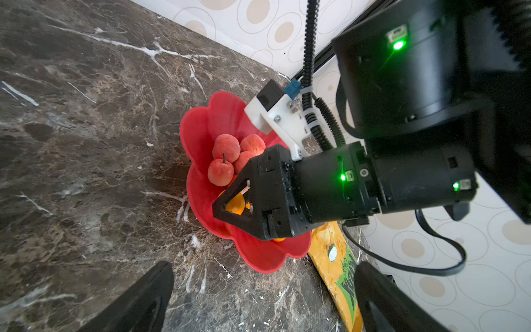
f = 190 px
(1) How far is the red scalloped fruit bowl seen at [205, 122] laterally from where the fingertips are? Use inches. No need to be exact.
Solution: 3 in to the left
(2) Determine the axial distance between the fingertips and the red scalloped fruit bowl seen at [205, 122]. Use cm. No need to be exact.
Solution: Roughly 19 cm
